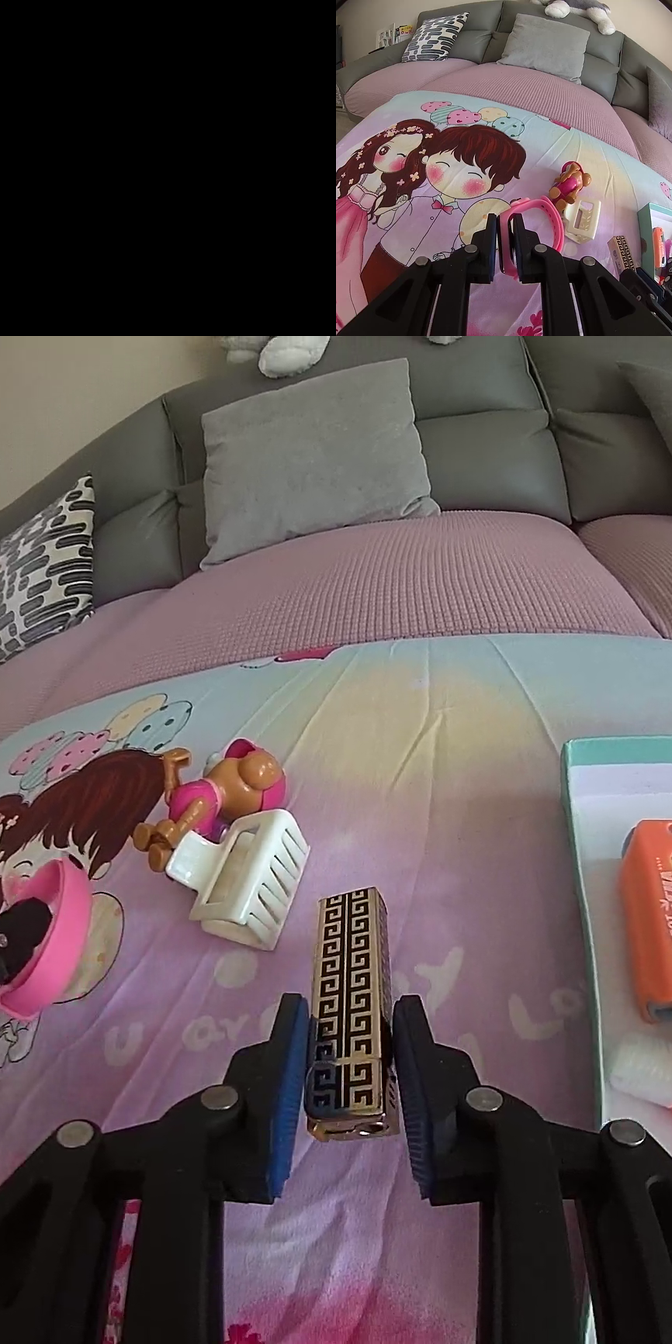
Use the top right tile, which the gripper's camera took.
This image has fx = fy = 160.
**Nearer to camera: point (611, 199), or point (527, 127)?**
point (611, 199)

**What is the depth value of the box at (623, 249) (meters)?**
approx. 0.118 m

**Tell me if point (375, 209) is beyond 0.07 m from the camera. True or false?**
true

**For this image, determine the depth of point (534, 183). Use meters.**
approx. 0.206 m

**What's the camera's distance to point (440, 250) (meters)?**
approx. 0.138 m

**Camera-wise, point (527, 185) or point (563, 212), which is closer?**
point (563, 212)

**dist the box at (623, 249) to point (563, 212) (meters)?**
approx. 0.086 m

